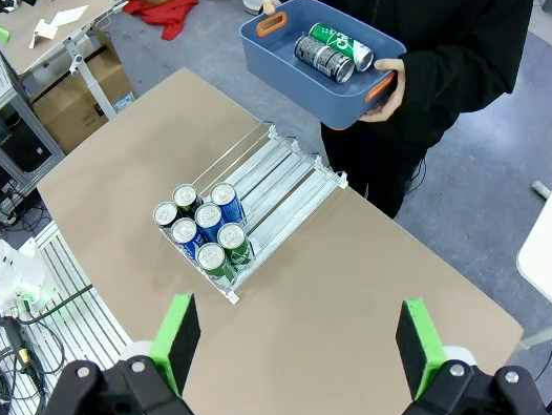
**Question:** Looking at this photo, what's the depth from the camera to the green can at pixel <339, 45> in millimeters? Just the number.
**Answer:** 670

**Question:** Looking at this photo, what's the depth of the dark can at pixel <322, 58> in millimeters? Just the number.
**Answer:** 664

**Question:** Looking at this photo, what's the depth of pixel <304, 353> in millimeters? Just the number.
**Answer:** 705

